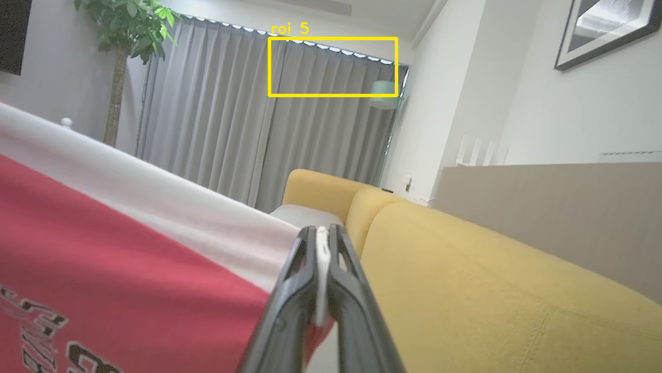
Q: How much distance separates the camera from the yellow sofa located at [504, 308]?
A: About 0.38 m
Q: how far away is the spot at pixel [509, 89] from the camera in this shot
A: About 1.58 m
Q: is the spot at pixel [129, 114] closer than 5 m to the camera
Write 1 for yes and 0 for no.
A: 1
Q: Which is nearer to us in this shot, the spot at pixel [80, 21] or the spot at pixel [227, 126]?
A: The spot at pixel [80, 21]
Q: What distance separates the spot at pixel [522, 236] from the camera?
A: About 0.85 m
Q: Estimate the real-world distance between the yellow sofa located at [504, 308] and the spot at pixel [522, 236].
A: About 0.57 m
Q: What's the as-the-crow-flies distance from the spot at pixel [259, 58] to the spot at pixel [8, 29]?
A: About 2.14 m
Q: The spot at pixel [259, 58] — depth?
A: About 3.49 m
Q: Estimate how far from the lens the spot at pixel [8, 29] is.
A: About 1.87 m
